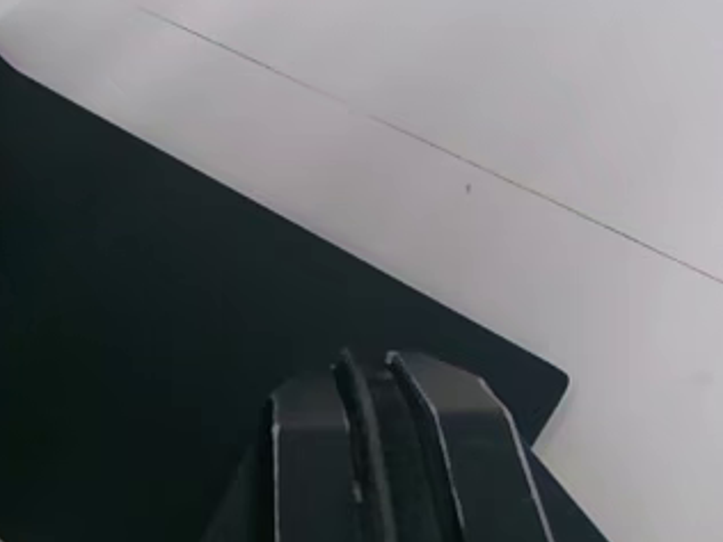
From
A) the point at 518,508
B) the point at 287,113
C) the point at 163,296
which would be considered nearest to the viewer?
the point at 518,508

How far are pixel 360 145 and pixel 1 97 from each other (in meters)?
0.055

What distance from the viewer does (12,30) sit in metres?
0.145

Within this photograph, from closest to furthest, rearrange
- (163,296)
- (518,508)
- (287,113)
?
(518,508) < (163,296) < (287,113)

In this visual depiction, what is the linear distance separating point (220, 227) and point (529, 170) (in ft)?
0.152

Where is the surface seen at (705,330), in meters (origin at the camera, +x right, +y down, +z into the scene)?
(0.044, 0.008, 0.120)

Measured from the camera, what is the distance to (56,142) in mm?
128

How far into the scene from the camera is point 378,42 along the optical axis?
0.489 ft

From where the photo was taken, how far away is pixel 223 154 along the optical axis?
0.133 m

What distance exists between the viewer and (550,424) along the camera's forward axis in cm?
11.0

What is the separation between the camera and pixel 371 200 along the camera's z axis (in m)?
0.130

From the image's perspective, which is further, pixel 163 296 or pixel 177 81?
pixel 177 81

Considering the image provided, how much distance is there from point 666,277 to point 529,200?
21mm

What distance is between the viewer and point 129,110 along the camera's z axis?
137mm

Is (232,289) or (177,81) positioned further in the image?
(177,81)

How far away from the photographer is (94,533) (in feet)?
0.302

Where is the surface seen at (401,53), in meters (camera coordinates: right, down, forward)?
(0.006, -0.035, 0.148)

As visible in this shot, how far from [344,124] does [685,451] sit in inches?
2.61

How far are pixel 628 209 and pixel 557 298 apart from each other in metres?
0.020

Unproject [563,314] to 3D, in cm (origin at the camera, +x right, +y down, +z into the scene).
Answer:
(2.6, 0.6, 12.0)

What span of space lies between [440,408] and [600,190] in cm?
6.9

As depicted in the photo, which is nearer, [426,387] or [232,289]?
[426,387]

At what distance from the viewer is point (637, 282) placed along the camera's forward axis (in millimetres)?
124
